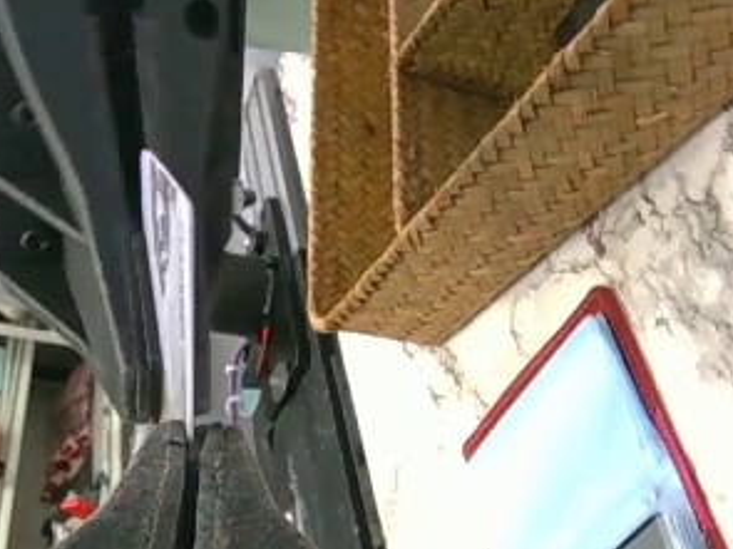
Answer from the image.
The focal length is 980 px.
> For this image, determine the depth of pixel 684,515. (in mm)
296mm.
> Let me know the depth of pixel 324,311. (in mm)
It's about 474mm away.
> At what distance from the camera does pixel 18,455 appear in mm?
The camera is 2662mm from pixel 18,455.
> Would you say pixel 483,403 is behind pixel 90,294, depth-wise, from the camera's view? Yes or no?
yes
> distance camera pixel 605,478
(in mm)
Pixel 605,478 sits about 330mm away.
